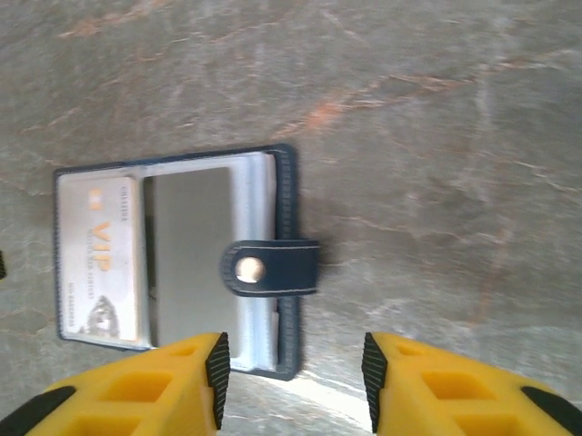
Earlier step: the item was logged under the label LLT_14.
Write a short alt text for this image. A yellow two-fingered gripper is poised near a small snap-tab card holder on a grey surface.
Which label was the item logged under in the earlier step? The item was logged under the label LLT_14.
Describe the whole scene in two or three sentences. A small card holder with dark edging and a snap tab lies on a grey, veined surface, with a white card marked VIP showing through its clear cover. Two yellow gripper fingers with black ridged tips reach in from the bottom of the view.
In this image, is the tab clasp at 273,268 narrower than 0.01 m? no
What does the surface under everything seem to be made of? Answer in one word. Stone
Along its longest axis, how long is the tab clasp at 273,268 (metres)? 0.038 m
